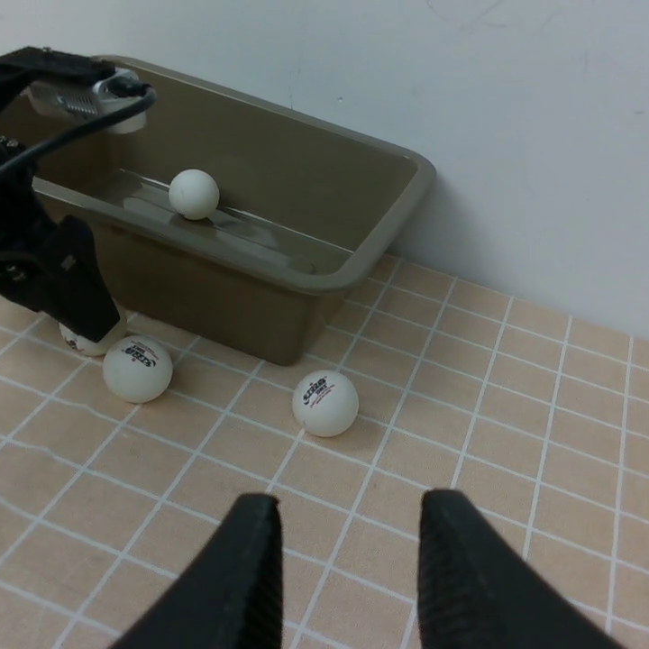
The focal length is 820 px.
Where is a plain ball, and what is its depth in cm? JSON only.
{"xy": [195, 195], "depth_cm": 64.8}
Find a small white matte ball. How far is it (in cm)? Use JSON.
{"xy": [139, 363], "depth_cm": 47.0}
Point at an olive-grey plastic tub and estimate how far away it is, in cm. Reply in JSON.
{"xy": [242, 276], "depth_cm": 48.7}
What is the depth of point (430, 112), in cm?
62.0
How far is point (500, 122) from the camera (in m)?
0.604
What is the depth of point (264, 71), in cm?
65.2
